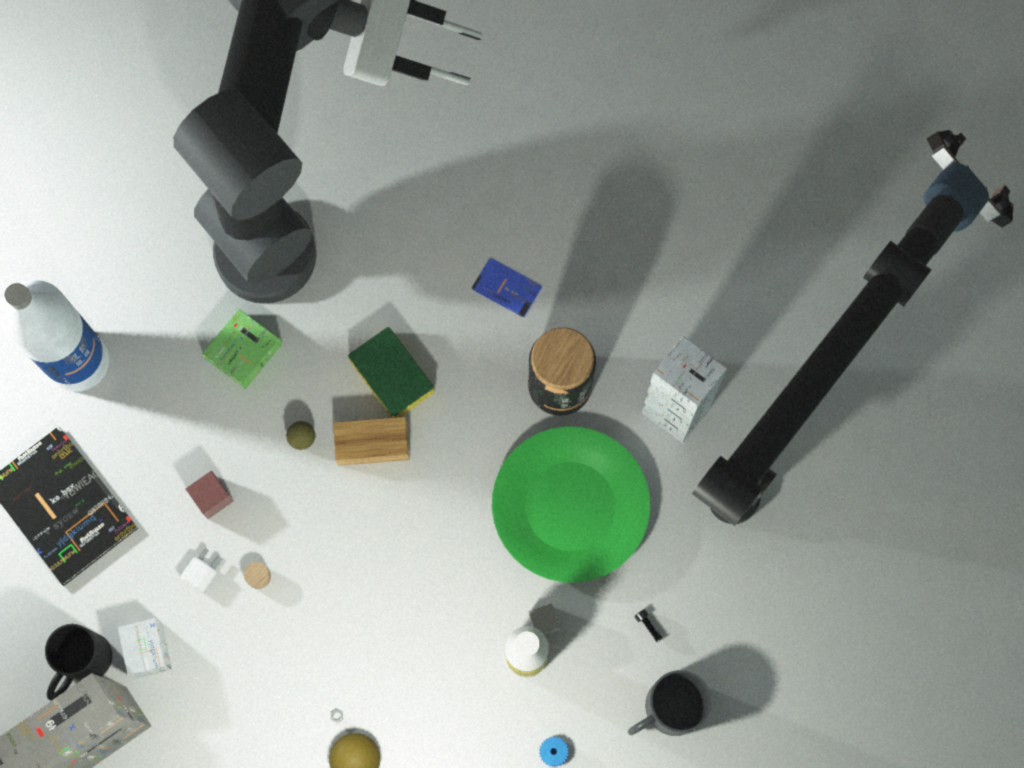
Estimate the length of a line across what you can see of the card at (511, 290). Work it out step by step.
Physical size ≈ 8.4 cm
Edge pixels: (480, 273), (532, 301)
Apparent size = √((532 − 480)² + (301 − 273)²) = 59 px
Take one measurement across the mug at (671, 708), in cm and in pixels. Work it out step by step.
Physical size ≈ 7.8 cm
Edge pixels: (647, 696), (700, 724)
Apparent size = √((700 − 647)² + (724 − 696)²) = 60 px
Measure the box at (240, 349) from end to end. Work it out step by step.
Physical size ≈ 8.3 cm
Edge pixels: (223, 372), (260, 325)
Apparent size = √((260 − 223)² + (372 − 325)²) = 60 px
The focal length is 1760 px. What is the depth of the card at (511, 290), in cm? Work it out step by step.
Depth = focal length × physical size / apparent size = 1760 × 8.4 / 59 = 250.6 cm
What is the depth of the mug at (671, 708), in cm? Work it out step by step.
Depth = focal length × physical size / apparent size = 1760 × 7.8 / 60 = 228.8 cm
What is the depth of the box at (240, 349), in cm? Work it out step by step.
Depth = focal length × physical size / apparent size = 1760 × 8.3 / 60 = 243.5 cm
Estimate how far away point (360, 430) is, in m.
2.39
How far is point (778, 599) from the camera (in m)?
2.37
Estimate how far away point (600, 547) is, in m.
2.38
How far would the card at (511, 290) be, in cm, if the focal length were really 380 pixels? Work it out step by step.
Depth = focal length × physical size / apparent size = 380 × 8.4 / 59 = 54.1 cm
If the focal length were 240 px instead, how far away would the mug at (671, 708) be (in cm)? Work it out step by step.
Depth = focal length × physical size / apparent size = 240 × 7.8 / 60 = 31.2 cm
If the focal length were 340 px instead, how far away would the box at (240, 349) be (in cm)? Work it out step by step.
Depth = focal length × physical size / apparent size = 340 × 8.3 / 60 = 47.0 cm
